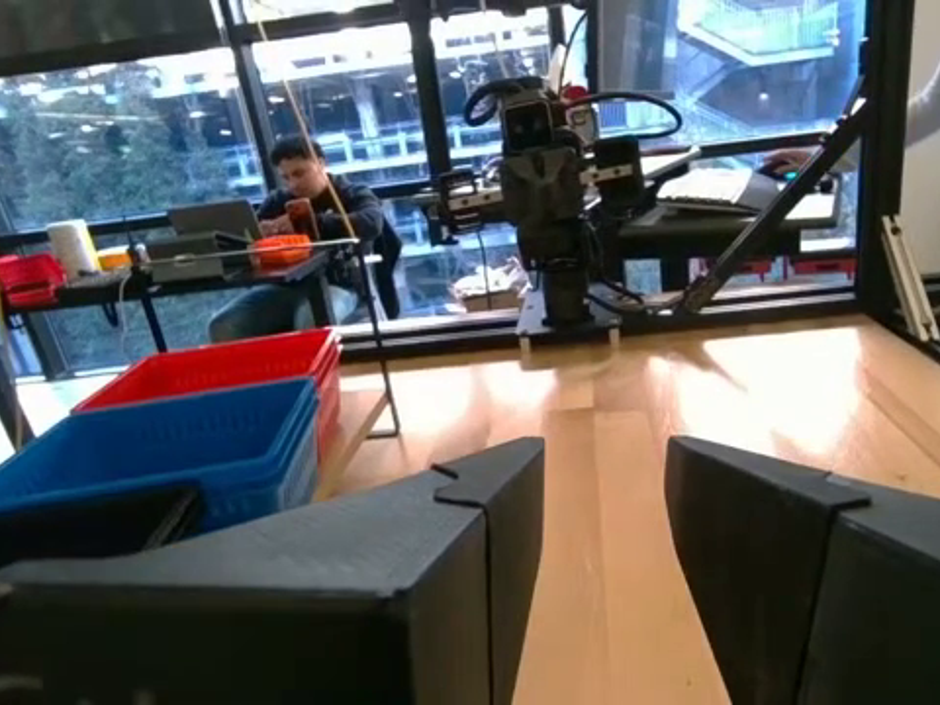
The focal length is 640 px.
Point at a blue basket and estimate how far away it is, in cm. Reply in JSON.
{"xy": [224, 439], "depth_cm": 44.6}
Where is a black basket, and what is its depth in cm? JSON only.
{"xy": [120, 525], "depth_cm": 32.9}
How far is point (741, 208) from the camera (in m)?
1.023
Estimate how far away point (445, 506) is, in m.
0.064
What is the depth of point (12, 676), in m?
0.036
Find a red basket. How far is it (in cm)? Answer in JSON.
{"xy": [32, 277], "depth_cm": 171.7}
